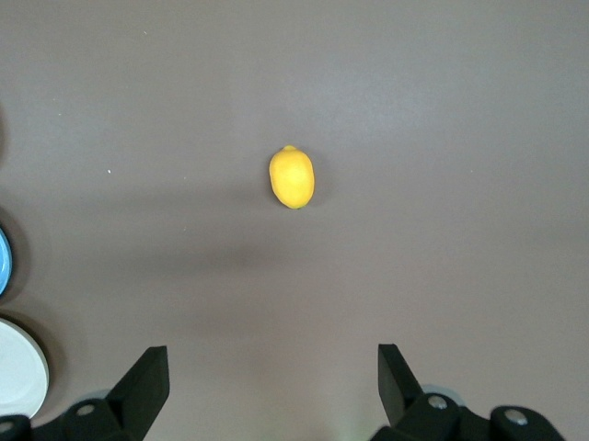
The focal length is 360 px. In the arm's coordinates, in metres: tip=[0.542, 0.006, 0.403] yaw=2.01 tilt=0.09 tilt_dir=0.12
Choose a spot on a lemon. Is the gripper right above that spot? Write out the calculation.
Lemon: at (292, 176)
Spot straight below the gripper: (294, 208)
Offset right in the image ≈ 0.000 m
Offset up in the image ≈ 0.053 m
Image right, in the arm's axes = (cos(yaw), sin(yaw)) = (cos(2.01), sin(2.01)) = (-0.425, 0.905)
Image up, in the arm's axes = (-sin(yaw), cos(yaw)) = (-0.905, -0.425)
Move = offset right · image right + offset up · image up = 0.000 · (-0.425, 0.905) + 0.053 · (-0.905, -0.425) = (-0.048, -0.023) m
New position = tip + move = (0.542, 0.006) + (-0.048, -0.023) = (0.494, -0.017) m
Length of the move = √((-0.048)² + (-0.023)²) = 0.053 m
Lined up (within 0.02 m)? 0.053 ≥ 0.02, so no
